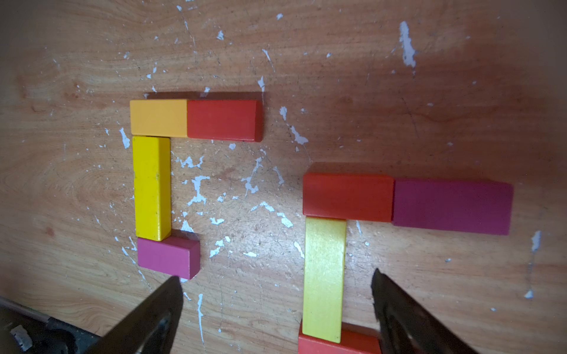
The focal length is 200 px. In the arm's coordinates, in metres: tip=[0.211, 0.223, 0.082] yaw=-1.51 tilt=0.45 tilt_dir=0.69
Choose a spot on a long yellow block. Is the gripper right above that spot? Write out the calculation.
Long yellow block: at (325, 231)
Spot straight below the gripper: (303, 231)
Error right in the picture ~ 0.018 m
Error up in the picture ~ 0.007 m
Picture right, in the arm's axes = (cos(yaw), sin(yaw)) = (cos(-1.51), sin(-1.51)) = (0.061, -0.998)
Picture up, in the arm's axes = (-sin(yaw), cos(yaw)) = (0.998, 0.061)
Move = error right * picture right + error up * picture up = 0.018 * (0.061, -0.998) + 0.007 * (0.998, 0.061) = (0.008, -0.018) m
Goal = tip + move = (0.211, 0.223) + (0.008, -0.018) = (0.219, 0.205) m
Length of the move = sqrt(0.008**2 + (-0.018)**2) = 0.01970 m
Lined up (within 0.02 m)? 0.01970 < 0.02, so yes
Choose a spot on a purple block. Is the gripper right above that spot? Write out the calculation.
Purple block: at (436, 204)
Spot straight below the gripper: (303, 231)
Error right in the picture ~ 0.084 m
Error up in the picture ~ 0.031 m
Picture right, in the arm's axes = (cos(yaw), sin(yaw)) = (cos(-1.51), sin(-1.51)) = (0.061, -0.998)
Picture up, in the arm's axes = (-sin(yaw), cos(yaw)) = (0.998, 0.061)
Move = error right * picture right + error up * picture up = 0.084 * (0.061, -0.998) + 0.031 * (0.998, 0.061) = (0.036, -0.082) m
Goal = tip + move = (0.211, 0.223) + (0.036, -0.082) = (0.247, 0.141) m
Length of the move = sqrt(0.036**2 + (-0.082)**2) = 0.090 m
Lined up (within 0.02 m)? 0.090 >= 0.02, so no
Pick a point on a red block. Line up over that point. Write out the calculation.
Red block: at (221, 119)
Spot straight below the gripper: (303, 231)
Error right in the picture ~ -0.063 m
Error up in the picture ~ 0.083 m
Picture right, in the arm's axes = (cos(yaw), sin(yaw)) = (cos(-1.51), sin(-1.51)) = (0.061, -0.998)
Picture up, in the arm's axes = (-sin(yaw), cos(yaw)) = (0.998, 0.061)
Move = error right * picture right + error up * picture up = -0.063 * (0.061, -0.998) + 0.083 * (0.998, 0.061) = (0.079, 0.068) m
Goal = tip + move = (0.211, 0.223) + (0.079, 0.068) = (0.290, 0.291) m
Length of the move = sqrt(0.079**2 + 0.068**2) = 0.104 m
Lined up already (within 0.02 m)? 0.104 >= 0.02, so no
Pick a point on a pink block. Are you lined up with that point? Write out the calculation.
Pink block: at (172, 256)
Spot straight below the gripper: (303, 231)
Error right in the picture ~ -0.118 m
Error up in the picture ~ -0.030 m
Picture right, in the arm's axes = (cos(yaw), sin(yaw)) = (cos(-1.51), sin(-1.51)) = (0.061, -0.998)
Picture up, in the arm's axes = (-sin(yaw), cos(yaw)) = (0.998, 0.061)
Move = error right * picture right + error up * picture up = -0.118 * (0.061, -0.998) + (-0.030) * (0.998, 0.061) = (-0.037, 0.116) m
Goal = tip + move = (0.211, 0.223) + (-0.037, 0.116) = (0.174, 0.339) m
Length of the move = sqrt((-0.037)**2 + 0.116**2) = 0.122 m
Lined up (within 0.02 m)? 0.122 >= 0.02, so no
